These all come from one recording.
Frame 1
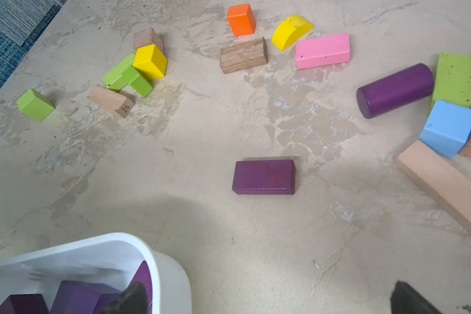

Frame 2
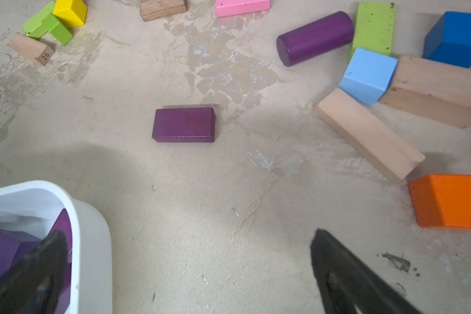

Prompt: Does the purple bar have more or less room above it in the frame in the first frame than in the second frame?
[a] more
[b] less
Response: a

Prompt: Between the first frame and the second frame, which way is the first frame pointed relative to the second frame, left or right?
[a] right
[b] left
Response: b

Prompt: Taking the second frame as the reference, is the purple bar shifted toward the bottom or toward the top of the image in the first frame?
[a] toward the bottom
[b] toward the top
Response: a

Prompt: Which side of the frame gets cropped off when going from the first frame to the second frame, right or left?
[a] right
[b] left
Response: b

